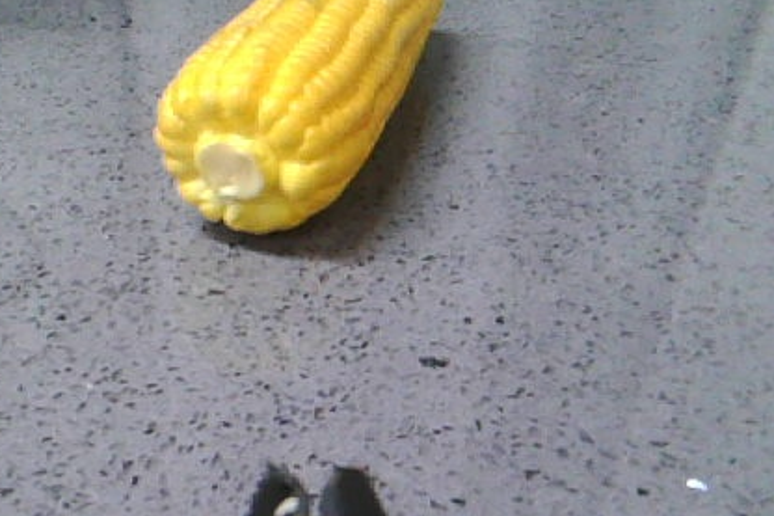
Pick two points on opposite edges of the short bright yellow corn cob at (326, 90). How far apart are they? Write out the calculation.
True size ≈ 4.7 cm
Endpoints: (246, 10), (375, 139)
Apparent size = √((375 - 246)² + (139 - 10)²) = 182 px
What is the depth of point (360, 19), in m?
0.247
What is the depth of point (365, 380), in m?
0.194
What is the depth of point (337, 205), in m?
0.251
